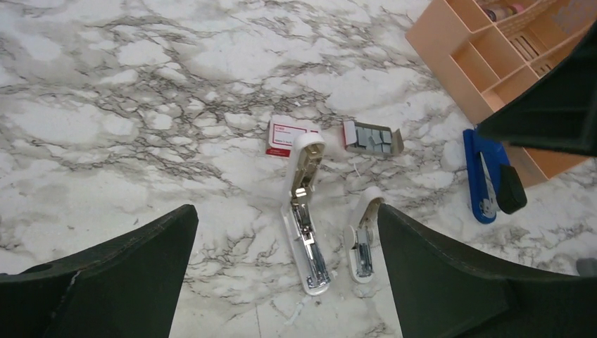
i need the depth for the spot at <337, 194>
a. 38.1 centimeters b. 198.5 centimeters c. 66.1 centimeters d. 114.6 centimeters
a
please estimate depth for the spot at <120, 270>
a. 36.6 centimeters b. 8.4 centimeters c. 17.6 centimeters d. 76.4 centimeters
b
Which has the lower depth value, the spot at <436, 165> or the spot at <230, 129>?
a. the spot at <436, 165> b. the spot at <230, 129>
b
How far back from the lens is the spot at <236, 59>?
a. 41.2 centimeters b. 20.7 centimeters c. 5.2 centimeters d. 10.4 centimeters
a
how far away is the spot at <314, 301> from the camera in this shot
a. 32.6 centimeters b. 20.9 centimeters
a
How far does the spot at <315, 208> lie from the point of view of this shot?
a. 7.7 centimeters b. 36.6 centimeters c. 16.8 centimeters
b
